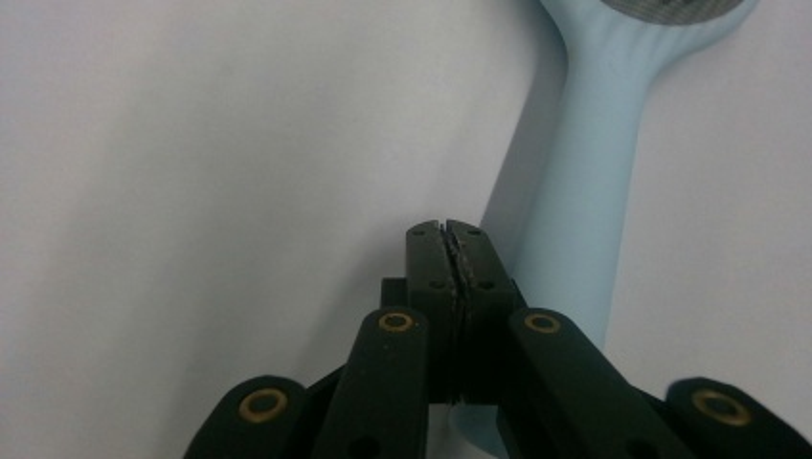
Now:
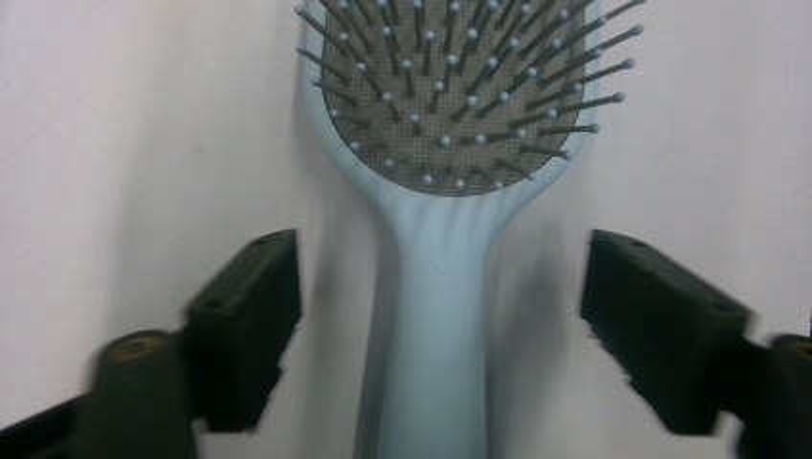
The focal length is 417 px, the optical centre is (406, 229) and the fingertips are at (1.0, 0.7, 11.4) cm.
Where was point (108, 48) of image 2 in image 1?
out of view
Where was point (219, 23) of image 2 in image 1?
out of view
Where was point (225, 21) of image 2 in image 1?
out of view
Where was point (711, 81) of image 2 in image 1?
out of view
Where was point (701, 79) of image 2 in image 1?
out of view
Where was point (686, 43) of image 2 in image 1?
out of view
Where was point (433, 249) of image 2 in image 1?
[617, 59]
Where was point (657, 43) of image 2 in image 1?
out of view
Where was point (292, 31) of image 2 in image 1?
out of view
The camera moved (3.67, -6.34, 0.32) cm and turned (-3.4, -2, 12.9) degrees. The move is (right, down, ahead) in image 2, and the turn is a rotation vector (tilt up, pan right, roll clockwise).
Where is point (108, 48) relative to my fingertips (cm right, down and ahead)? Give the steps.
Match in image 1: out of view, so can't triangulate
Depth ~ 11.9 cm
Right of the camera = (x - centre x) * depth / focal length = (108 - 406) * 11.9 / 417 = -8.5 cm
Down from the camera = (y - centre y) * depth / focal length = (48 - 229) * 11.9 / 417 = -5.2 cm
Offset = (right, down, depth) - fingertips = (-8.5, -5.2, 11.9) - (1.0, 0.7, 11.4) = (-9.5, -5.9, 0.5) cm
Between the fingers? no
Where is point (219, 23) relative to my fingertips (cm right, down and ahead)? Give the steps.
Match in image 1: out of view, so can't triangulate
Depth ~ 11.9 cm
Right of the camera = (x - centre x) * depth / focal length = (219 - 406) * 11.9 / 417 = -5.3 cm
Down from the camera = (y - centre y) * depth / focal length = (23 - 229) * 11.9 / 417 = -5.9 cm
Offset = (right, down, depth) - fingertips = (-5.3, -5.9, 11.9) - (1.0, 0.7, 11.4) = (-6.3, -6.6, 0.5) cm
Between the fingers? no
